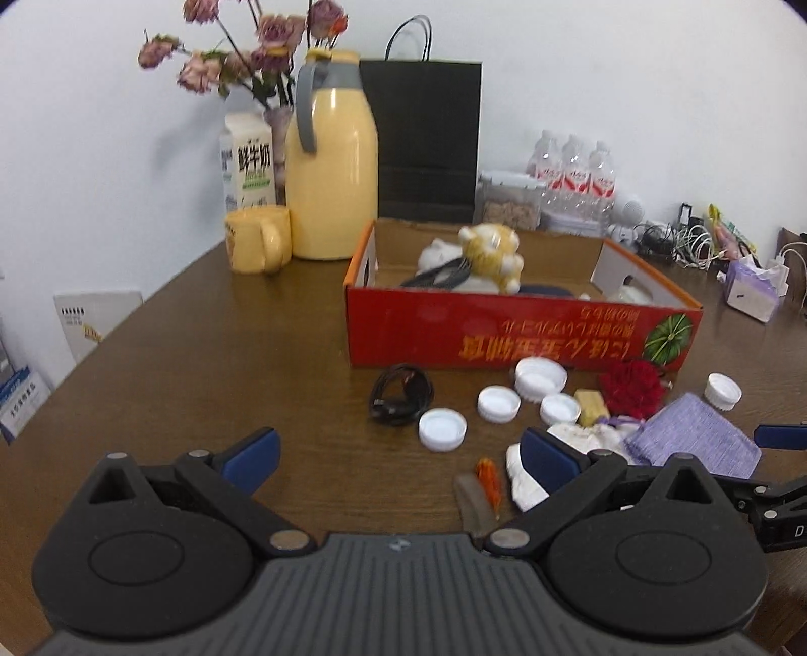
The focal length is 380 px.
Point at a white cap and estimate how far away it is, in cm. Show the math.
Position in the image: (443, 429)
Endpoints: (417, 430), (466, 430)
Size in pixels = 466 - 417 = 49 px
Physical size ~ 3.1 cm
Depth = focal length * physical size / size in pixels = 380 * 3.1 / 49 = 24.0 cm
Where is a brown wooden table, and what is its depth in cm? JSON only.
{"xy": [202, 353], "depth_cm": 31.2}
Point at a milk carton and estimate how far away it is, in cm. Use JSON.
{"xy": [248, 162], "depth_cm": 52.8}
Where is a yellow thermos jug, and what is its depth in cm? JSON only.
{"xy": [333, 167], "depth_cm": 46.8}
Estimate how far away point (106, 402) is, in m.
0.241
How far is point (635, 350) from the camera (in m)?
0.289
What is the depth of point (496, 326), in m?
0.277
